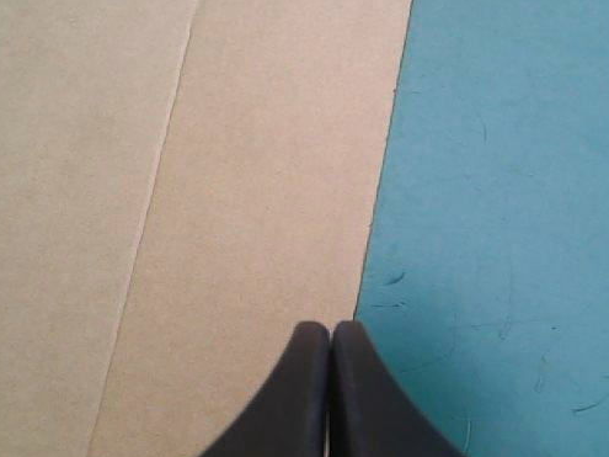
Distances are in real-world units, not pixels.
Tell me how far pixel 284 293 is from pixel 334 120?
7.7cm

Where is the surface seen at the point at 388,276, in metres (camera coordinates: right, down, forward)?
(0.034, 0.020, 0.249)

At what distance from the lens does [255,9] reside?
0.28 metres

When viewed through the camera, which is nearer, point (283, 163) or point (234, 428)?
point (234, 428)

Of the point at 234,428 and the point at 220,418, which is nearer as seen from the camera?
the point at 234,428

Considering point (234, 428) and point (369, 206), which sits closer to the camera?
point (234, 428)

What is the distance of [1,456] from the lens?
259 mm

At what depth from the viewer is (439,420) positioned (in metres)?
0.24

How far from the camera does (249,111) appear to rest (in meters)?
0.27

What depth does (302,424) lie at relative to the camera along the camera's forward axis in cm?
8.3

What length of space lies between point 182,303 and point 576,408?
16.0 centimetres

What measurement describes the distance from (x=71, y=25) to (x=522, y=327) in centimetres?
24.1

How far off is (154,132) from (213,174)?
34 mm

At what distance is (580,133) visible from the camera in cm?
24.6

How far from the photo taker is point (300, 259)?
254 millimetres

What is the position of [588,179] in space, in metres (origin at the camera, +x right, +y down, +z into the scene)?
(0.115, -0.020, 0.243)

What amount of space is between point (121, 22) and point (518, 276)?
211 millimetres

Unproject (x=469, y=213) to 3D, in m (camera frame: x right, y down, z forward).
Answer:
(0.068, -0.006, 0.248)

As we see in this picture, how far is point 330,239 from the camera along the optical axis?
0.833 ft

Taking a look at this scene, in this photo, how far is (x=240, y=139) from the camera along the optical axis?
26.6 cm

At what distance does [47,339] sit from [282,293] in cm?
10.2
